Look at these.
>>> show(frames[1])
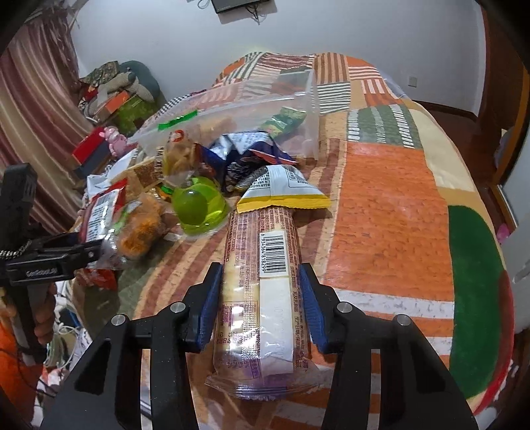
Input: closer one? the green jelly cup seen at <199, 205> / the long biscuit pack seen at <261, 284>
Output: the long biscuit pack
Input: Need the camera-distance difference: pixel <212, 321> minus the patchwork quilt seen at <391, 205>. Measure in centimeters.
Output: -5.8 cm
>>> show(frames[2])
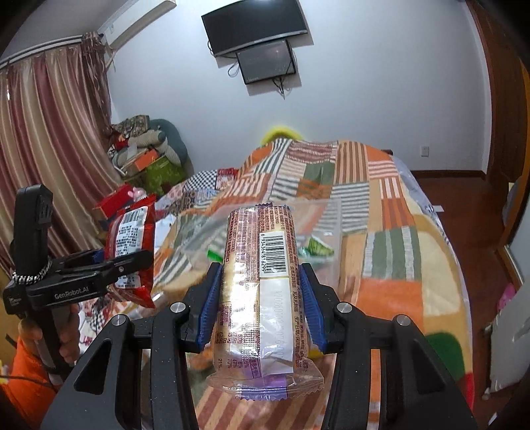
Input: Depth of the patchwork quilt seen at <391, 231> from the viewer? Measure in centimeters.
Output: 31.8 cm
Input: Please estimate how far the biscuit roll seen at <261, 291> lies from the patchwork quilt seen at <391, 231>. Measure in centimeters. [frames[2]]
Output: 32.8 cm
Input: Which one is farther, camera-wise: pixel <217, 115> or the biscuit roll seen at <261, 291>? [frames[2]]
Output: pixel <217, 115>
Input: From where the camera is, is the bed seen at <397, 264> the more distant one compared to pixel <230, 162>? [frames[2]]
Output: nope
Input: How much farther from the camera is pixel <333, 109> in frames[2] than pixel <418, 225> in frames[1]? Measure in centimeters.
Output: 119.2 cm
